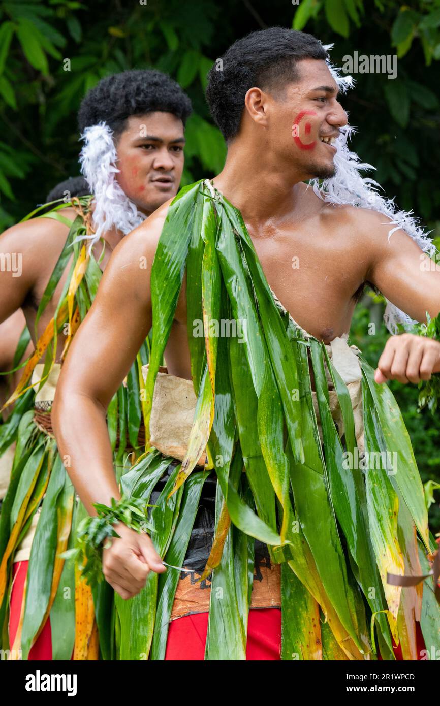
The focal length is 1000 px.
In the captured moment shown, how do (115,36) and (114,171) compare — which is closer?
(114,171)

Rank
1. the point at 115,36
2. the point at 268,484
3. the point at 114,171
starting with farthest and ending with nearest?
the point at 115,36 → the point at 114,171 → the point at 268,484

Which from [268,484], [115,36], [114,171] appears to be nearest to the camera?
[268,484]

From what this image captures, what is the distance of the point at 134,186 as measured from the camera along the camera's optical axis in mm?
3518

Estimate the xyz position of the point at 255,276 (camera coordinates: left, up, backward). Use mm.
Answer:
(-80, 173, -2266)

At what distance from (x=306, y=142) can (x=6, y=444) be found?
1733 millimetres

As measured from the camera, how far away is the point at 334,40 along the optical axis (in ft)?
17.4

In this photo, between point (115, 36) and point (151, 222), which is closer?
point (151, 222)

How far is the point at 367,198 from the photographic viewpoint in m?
2.49

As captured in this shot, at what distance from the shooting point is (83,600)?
300cm

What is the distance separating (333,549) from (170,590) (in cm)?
39

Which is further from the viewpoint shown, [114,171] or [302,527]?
[114,171]

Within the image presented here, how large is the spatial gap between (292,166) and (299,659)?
3.68 ft

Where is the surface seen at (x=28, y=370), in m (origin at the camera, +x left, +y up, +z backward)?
(0.62, -0.06, -3.21)

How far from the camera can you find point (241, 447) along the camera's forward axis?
2217mm

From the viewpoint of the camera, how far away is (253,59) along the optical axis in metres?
2.42

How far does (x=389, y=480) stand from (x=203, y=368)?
1.66ft

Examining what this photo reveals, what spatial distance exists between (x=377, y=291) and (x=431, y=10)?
8.40 feet

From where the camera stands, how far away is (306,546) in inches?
88.0

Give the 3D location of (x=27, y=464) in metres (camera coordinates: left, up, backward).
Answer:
(0.64, -0.37, -3.34)

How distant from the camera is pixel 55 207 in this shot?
11.7 feet
